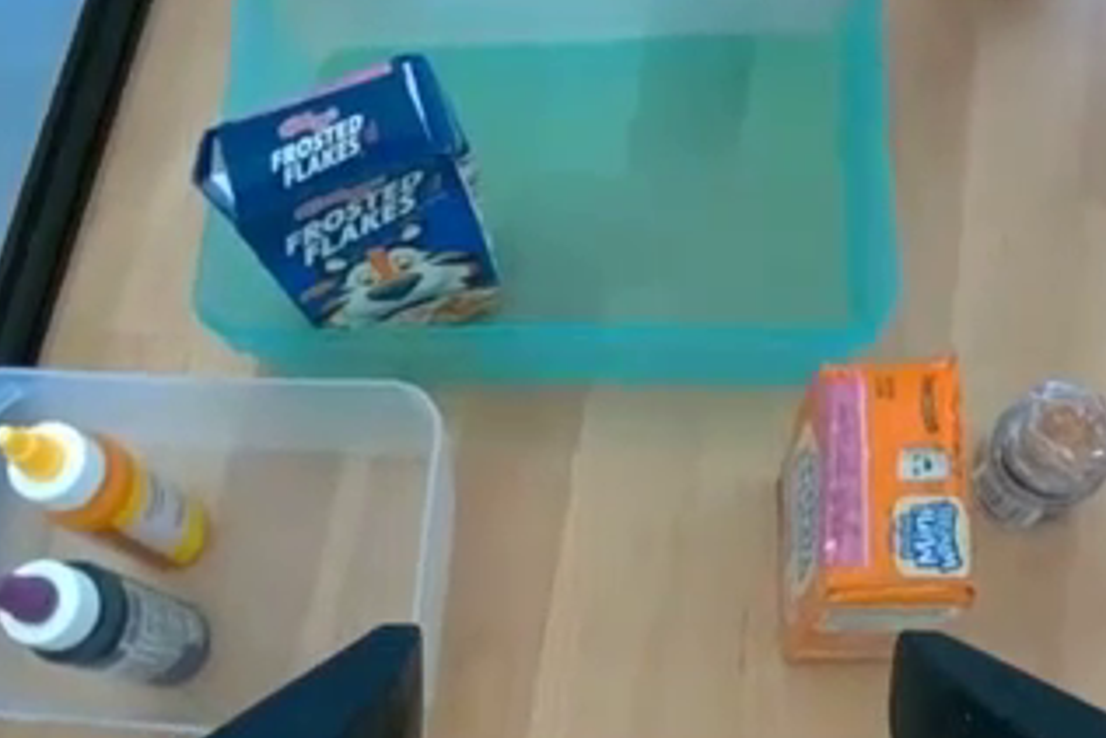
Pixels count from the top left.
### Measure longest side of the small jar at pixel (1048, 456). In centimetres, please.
5.9 centimetres.

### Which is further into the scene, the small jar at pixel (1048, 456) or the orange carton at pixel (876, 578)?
The small jar.

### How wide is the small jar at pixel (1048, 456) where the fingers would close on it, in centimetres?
3.8 centimetres.

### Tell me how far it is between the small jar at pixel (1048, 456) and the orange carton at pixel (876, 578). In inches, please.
4.4 inches.

